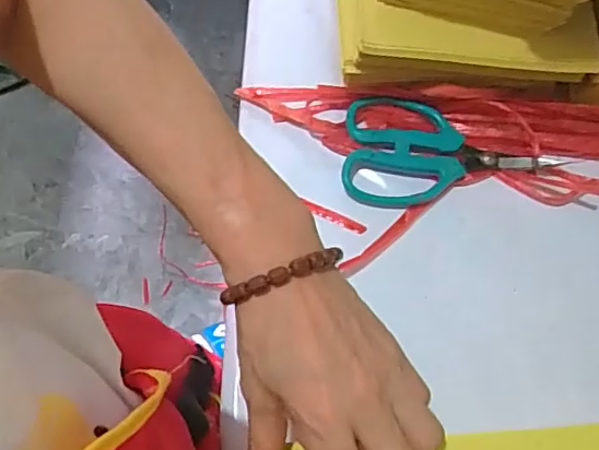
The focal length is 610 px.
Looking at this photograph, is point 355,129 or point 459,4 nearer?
point 459,4

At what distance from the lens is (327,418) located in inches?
9.78

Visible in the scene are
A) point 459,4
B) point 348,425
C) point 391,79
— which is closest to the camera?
point 348,425

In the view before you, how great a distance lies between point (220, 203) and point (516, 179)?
249 mm

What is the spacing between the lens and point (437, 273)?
0.424 m

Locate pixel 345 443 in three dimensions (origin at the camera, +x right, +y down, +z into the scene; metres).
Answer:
(0.019, 0.089, 0.247)

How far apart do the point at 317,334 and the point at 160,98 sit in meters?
0.124

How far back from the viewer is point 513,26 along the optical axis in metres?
0.399

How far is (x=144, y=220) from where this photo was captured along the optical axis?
137.7 cm

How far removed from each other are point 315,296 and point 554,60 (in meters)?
0.250

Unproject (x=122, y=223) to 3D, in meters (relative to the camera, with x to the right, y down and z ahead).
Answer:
(-0.399, -0.004, 1.380)

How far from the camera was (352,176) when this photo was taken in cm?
42.9

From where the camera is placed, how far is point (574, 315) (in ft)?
1.381

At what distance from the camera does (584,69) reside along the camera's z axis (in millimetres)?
402

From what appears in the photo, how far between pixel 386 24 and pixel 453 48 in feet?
0.153

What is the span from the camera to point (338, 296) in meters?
0.280

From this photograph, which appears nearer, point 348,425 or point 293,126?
point 348,425

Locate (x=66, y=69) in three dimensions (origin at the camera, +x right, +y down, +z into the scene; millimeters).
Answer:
(-100, -67, 263)

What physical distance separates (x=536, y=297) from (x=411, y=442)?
199 mm

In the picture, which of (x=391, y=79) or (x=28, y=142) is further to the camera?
(x=28, y=142)

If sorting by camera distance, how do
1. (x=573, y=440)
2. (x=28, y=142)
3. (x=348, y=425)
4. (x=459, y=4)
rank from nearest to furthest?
(x=348, y=425)
(x=573, y=440)
(x=459, y=4)
(x=28, y=142)

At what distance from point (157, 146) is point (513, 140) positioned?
27.7 centimetres

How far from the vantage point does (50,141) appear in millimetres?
1436
